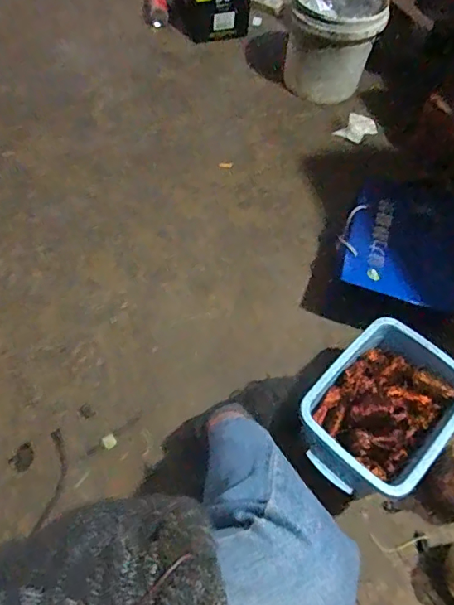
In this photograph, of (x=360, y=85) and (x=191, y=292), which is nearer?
(x=191, y=292)

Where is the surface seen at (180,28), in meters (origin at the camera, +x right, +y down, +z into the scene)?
(-0.152, -0.888, 1.509)

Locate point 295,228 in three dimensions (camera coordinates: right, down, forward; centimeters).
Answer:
(16.1, -17.6, 112.4)

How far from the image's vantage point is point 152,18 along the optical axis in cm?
152.5

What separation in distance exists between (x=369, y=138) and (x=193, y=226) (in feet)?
1.90

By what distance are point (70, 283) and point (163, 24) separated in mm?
1005

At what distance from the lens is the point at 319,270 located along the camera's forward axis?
106.3 cm

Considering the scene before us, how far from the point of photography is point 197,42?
1.51 metres

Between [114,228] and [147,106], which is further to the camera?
[147,106]

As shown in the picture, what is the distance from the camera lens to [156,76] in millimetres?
1433

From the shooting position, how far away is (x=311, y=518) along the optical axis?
1.435ft

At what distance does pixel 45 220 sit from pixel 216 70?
755 millimetres

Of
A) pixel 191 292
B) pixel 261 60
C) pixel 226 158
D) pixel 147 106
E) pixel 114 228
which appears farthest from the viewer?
pixel 261 60

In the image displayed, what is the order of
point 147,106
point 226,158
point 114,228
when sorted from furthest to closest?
point 147,106 → point 226,158 → point 114,228

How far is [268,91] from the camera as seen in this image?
1.39 m

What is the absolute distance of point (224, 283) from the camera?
102.7 centimetres

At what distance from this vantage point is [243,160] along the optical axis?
49.14 inches

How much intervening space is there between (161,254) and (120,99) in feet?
2.02

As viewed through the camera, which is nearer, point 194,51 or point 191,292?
point 191,292

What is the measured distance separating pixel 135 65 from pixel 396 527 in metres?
1.41

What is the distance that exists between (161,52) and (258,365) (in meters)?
1.09

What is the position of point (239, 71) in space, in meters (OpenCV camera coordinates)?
(0.040, -0.712, 1.445)

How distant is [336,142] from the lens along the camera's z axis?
4.321 ft
